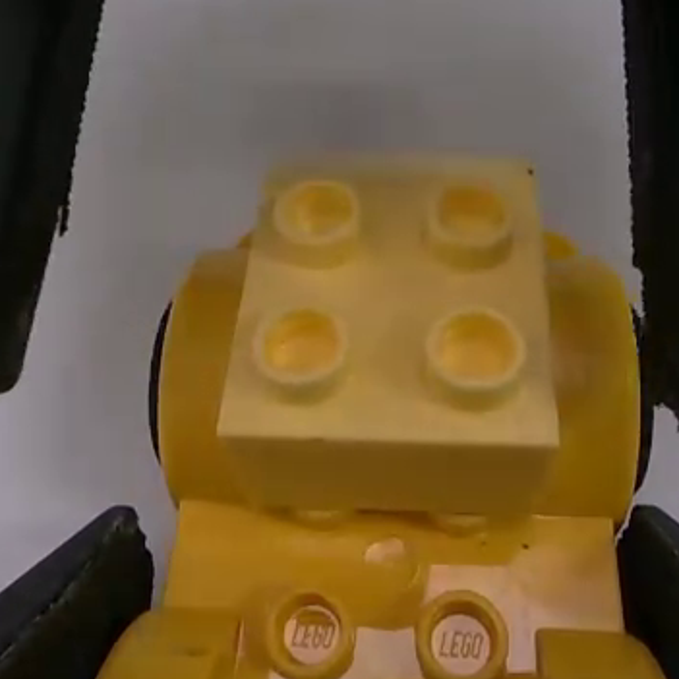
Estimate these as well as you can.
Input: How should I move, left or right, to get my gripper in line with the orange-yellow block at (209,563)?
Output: left
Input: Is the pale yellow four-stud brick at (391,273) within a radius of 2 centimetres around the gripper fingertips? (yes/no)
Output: No
